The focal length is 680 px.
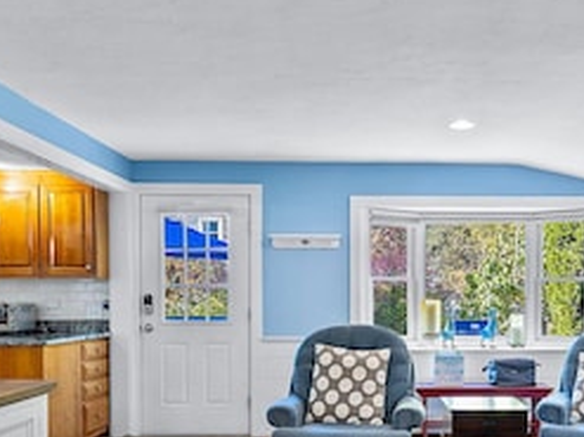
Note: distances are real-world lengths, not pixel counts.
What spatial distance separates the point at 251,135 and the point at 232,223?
41.7 inches

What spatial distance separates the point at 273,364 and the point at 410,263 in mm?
1408

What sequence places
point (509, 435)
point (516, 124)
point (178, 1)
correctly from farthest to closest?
point (516, 124) → point (509, 435) → point (178, 1)

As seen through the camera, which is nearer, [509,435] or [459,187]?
[509,435]

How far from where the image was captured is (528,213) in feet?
18.0

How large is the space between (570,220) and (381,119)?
222 centimetres

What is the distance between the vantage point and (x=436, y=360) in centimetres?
498

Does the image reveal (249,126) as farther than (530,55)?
Yes

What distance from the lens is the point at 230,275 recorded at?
5.63m

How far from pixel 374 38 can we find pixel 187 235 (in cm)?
310

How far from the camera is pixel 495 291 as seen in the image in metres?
5.57

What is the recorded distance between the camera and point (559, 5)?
2.51 m

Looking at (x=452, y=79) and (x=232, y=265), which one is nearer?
(x=452, y=79)

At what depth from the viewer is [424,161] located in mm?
5484

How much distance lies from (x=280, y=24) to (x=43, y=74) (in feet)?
4.45

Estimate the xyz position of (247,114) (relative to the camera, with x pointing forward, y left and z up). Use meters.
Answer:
(4.29, 0.24, 0.61)

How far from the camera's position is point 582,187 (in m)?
5.37

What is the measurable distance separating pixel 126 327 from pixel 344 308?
172 cm

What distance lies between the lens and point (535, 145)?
186 inches

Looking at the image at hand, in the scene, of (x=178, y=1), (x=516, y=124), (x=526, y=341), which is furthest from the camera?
(x=526, y=341)

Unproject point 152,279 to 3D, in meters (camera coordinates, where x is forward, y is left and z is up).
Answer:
(5.66, 1.08, -0.51)

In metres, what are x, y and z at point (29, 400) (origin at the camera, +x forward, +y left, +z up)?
(2.95, 1.06, -0.76)

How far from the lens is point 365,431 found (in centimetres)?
330
